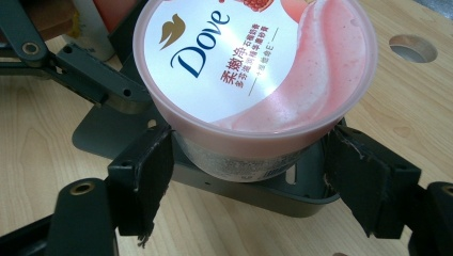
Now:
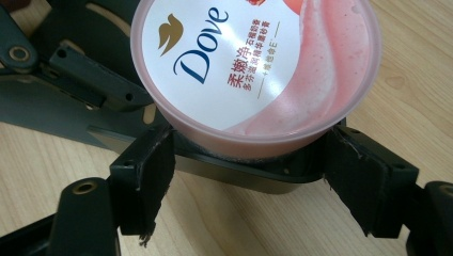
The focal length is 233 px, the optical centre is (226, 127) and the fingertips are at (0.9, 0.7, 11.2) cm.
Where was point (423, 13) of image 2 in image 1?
[423, 74]
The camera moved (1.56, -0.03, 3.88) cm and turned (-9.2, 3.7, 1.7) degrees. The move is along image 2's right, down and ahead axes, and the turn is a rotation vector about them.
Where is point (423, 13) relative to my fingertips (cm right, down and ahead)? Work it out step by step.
Same point in image 1: (423, 74)
Lens distortion: small
Without the rotation = (423, 74) rotated by (9.2, -3.7, -1.7) degrees = (406, 31)
Disparity in y = 31 - 13 = 18 px
Pixels from centre = 31 - 127 = -96 px
Depth = (focal length · move down - pixels from centre · move ahead) / disparity = (233 · (-0.03) - (-96) · 3.88) / 18 = (-6.99 - (-372.48)) / 18 = 365.49 / 18 = 20.3 cm
Right of the camera ≈ 17.4 cm
Down from the camera ≈ -10.1 cm
Offset = (right, down, depth) - fingertips = (17.4, -10.1, 20.3) - (0.9, 0.7, 11.2) = (16.5, -10.8, 9.1) cm
If I closed now, would that point be between the fingertips? no
